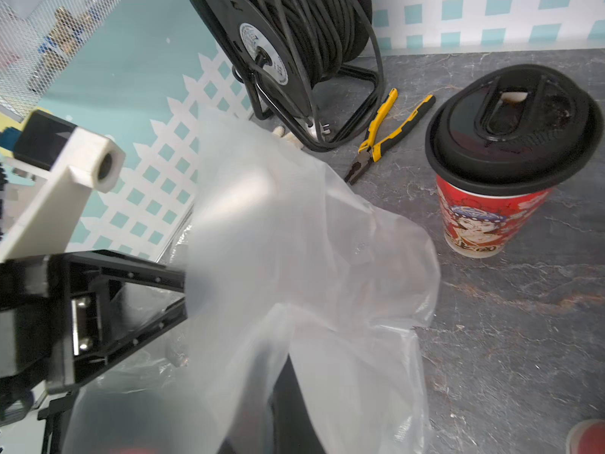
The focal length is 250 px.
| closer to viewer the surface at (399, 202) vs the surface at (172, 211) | surface at (399, 202) |
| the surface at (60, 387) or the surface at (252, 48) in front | surface at (60, 387) |
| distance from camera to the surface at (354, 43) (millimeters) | 410 |
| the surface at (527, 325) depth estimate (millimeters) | 280 |
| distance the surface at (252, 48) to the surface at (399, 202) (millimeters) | 305 |
